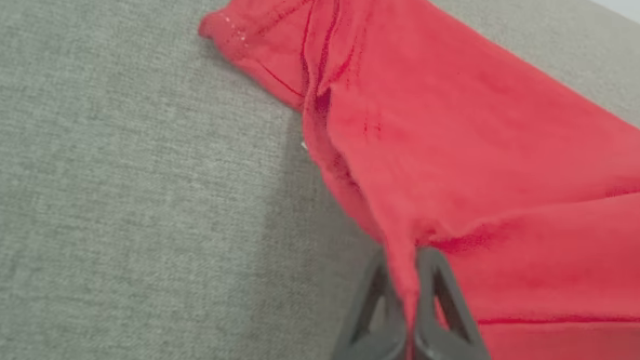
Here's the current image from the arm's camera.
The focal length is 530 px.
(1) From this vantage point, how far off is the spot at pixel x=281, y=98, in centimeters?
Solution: 20.4 cm
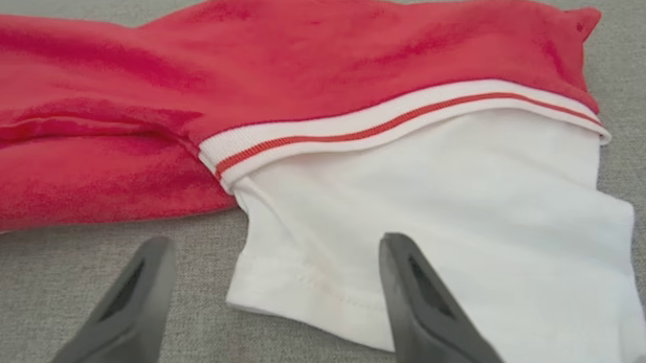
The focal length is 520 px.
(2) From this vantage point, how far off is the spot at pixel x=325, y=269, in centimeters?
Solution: 16.9 cm
